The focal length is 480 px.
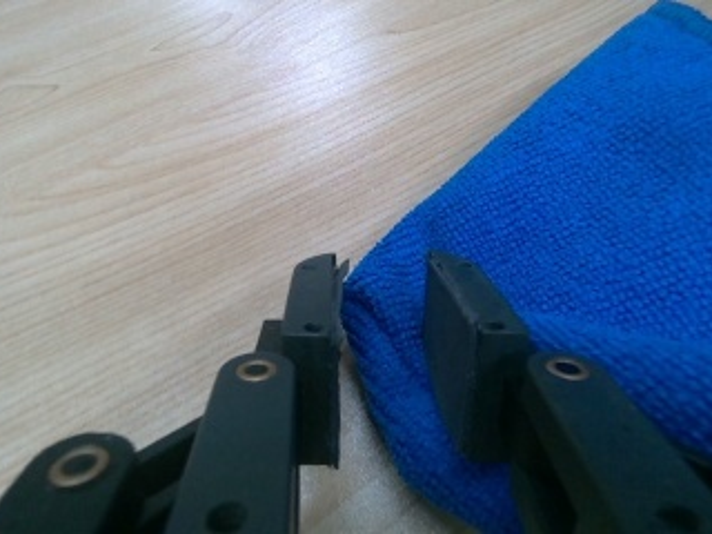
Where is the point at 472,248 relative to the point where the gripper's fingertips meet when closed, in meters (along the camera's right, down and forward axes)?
(0.024, -0.012, 0.002)

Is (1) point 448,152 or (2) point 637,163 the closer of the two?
(2) point 637,163

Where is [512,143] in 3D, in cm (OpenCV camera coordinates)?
(4.4, -3.5, 13.9)

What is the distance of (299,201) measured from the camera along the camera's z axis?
143mm

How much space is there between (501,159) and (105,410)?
119 millimetres

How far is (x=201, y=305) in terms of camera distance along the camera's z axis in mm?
124

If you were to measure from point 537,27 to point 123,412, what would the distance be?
19.6 cm

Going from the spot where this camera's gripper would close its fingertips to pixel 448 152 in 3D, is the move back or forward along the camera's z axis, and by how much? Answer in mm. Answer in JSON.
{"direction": "forward", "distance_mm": 40}

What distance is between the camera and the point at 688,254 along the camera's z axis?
0.414ft

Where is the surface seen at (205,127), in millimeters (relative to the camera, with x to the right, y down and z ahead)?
(-51, -47, 160)

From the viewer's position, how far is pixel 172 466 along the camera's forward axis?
65 mm

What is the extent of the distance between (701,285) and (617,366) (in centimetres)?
5.8

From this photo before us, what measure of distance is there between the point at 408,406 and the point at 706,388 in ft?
0.152

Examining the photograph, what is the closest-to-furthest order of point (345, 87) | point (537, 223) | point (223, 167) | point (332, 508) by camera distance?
point (332, 508) < point (537, 223) < point (223, 167) < point (345, 87)

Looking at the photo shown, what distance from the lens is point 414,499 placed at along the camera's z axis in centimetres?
9.5

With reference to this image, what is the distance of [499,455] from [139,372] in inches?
3.28

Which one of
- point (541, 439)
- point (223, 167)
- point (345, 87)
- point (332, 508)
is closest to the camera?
point (541, 439)

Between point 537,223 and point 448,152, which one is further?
point 448,152

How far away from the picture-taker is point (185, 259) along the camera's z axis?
0.131m

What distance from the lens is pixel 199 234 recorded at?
13.6 centimetres

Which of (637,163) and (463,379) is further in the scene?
(637,163)

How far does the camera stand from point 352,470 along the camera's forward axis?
0.338 ft

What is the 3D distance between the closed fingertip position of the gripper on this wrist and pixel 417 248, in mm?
16

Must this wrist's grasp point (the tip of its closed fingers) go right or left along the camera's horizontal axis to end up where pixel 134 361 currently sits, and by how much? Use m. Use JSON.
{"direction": "left", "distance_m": 0.058}

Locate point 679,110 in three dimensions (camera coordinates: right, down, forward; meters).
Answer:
(0.096, -0.047, 0.147)

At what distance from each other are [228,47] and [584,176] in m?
0.137

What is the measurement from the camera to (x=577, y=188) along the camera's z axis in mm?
128
